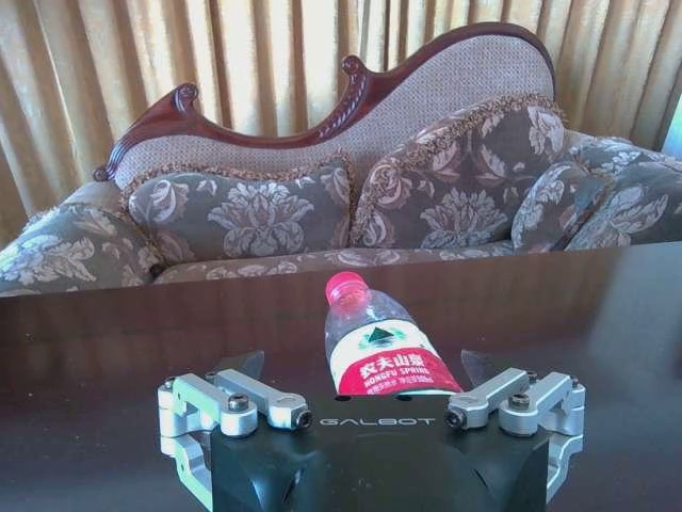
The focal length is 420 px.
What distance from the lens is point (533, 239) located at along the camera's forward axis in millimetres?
1215

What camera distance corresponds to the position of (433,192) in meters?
1.336

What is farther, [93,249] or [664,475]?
[93,249]

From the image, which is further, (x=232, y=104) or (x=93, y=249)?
(x=232, y=104)

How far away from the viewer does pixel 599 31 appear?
2.066 metres

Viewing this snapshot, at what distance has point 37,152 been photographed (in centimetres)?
183.7

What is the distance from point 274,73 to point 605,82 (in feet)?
5.736

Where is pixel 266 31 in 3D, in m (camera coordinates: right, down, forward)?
(-0.328, -0.994, 1.798)

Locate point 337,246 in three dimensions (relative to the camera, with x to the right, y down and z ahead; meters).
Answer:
(-0.019, -0.049, 1.370)

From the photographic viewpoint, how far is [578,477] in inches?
8.93

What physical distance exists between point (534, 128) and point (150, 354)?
1.371 meters

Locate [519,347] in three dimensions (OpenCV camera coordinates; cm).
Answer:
(13.4, 6.5, 31.9)

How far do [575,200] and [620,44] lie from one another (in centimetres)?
164.2

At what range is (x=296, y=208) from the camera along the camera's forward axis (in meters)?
1.315

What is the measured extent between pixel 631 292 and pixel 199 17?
1908mm

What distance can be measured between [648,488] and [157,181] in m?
1.278

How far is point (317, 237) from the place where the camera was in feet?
4.401

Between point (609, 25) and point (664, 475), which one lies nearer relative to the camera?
point (664, 475)

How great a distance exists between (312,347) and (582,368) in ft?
0.642

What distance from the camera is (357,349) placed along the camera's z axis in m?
0.236

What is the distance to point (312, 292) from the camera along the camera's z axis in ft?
1.274

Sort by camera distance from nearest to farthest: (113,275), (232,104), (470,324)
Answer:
1. (470,324)
2. (113,275)
3. (232,104)

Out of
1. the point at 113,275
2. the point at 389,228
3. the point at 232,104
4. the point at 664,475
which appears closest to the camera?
the point at 664,475
